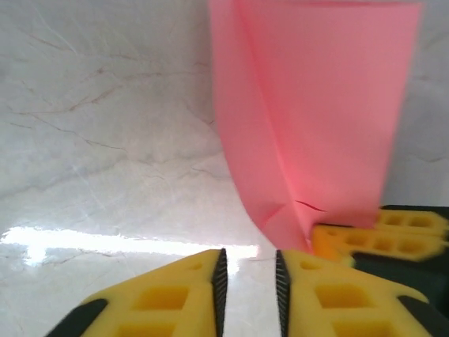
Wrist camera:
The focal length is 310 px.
wrist cam says up or down from the tool axis for the paper at x=280, y=95?
Up, in the image.
Along the approach direction, how far is the paper at x=280, y=95 past the fingertips (meters)?
Around 0.074 m to go.
From the wrist camera view, is the paper at x=280, y=95 on the gripper's left side? (Y/N)
N
